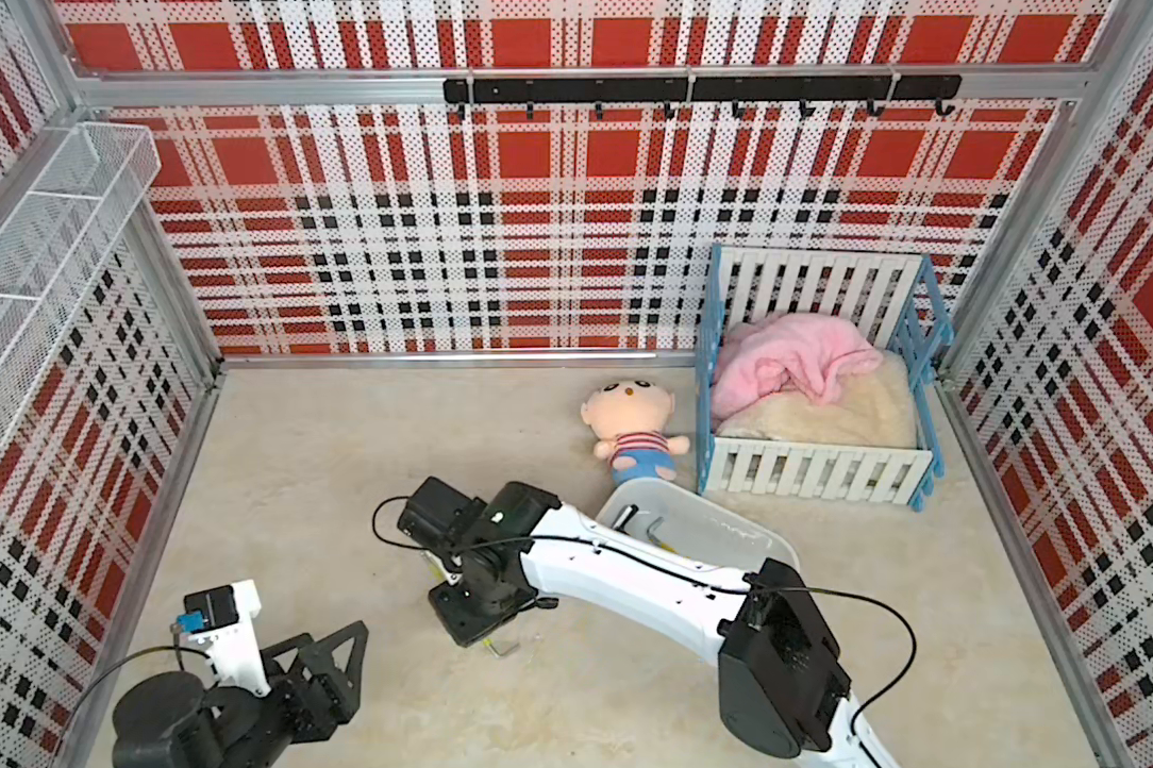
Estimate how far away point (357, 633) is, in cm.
67.8
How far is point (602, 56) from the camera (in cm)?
91.0
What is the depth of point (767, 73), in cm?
91.6
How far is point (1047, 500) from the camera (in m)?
1.042
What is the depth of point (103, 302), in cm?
100.6
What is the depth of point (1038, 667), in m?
0.923
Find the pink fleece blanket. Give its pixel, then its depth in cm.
(762, 352), 101.9 cm
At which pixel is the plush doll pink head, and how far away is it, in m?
(628, 418), 1.068 m
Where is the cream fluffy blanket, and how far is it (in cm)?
(878, 410), 105.9 cm
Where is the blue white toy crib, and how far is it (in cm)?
(817, 370), 101.5 cm
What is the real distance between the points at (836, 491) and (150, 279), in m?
0.999
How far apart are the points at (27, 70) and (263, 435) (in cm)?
52.3
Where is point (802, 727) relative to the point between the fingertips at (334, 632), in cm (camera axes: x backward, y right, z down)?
14.6, 37.6, 3.1
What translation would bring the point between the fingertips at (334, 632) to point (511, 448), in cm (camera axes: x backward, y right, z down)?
-42.4, 14.1, -15.9
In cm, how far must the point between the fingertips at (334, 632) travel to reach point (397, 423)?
48.7
